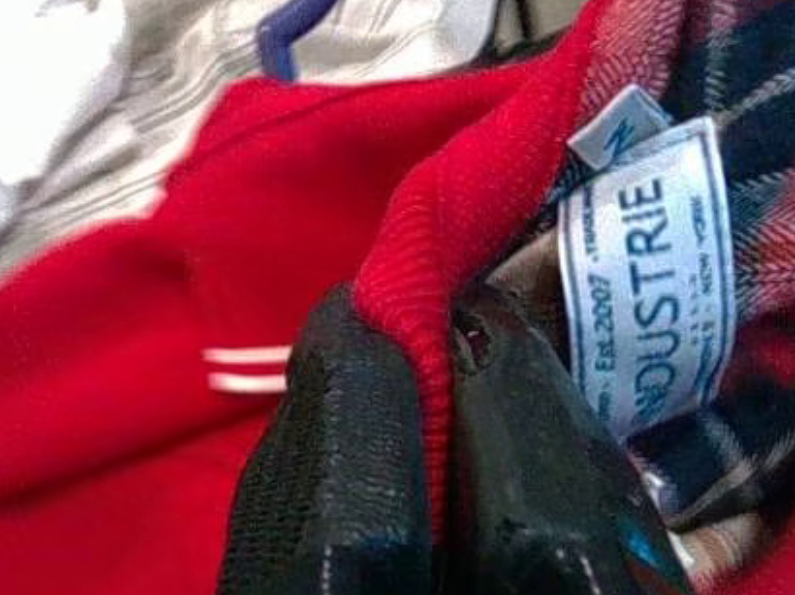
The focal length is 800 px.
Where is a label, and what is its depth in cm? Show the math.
Location: (648, 280)
Edge pixels: (634, 146), (662, 422)
Size in pixels = sqrt((662 - 634)^2 + (422 - 146)^2) = 277 px
Physical size: about 3.2 cm
Depth = focal length * physical size / size in pixels = 800 * 3.2 / 277 = 9.2 cm
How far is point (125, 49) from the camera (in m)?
0.45
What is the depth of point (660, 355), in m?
0.09
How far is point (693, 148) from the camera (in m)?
0.09
